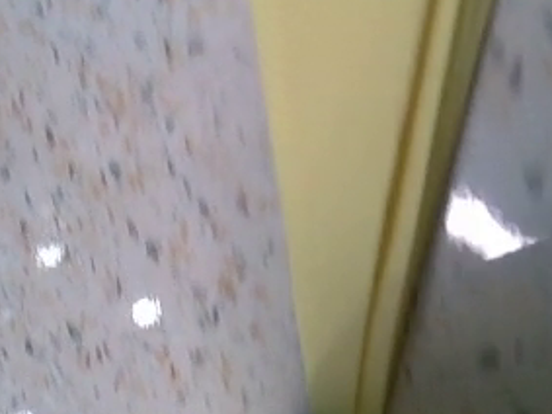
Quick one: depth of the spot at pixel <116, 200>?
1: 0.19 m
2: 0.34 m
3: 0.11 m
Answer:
3
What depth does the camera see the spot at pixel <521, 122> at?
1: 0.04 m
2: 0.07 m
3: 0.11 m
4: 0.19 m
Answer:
2
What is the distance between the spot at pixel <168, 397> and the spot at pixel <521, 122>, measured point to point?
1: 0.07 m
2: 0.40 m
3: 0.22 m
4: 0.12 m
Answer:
1
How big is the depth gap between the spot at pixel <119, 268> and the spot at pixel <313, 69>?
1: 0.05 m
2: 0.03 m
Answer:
2
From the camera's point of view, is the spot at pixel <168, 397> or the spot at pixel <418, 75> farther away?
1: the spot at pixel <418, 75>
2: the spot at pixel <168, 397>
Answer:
2
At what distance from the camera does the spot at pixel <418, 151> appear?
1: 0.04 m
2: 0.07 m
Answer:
2
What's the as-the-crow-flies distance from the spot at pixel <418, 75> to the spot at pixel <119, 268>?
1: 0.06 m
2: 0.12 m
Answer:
1
